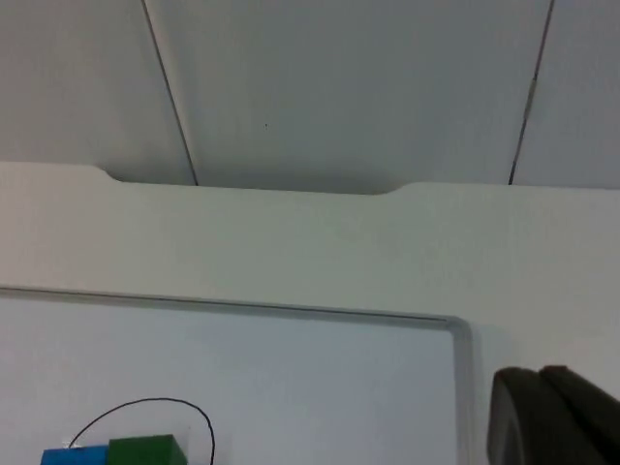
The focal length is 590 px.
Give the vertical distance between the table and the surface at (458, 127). 7.4 centimetres
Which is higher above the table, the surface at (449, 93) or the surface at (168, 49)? the surface at (168, 49)
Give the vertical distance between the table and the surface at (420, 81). 13.3 centimetres
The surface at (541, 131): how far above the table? 7.0 centimetres
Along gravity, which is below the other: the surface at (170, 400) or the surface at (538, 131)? the surface at (170, 400)
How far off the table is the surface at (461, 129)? 7.1 centimetres
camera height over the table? 45.9 centimetres
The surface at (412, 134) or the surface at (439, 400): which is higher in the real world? the surface at (412, 134)
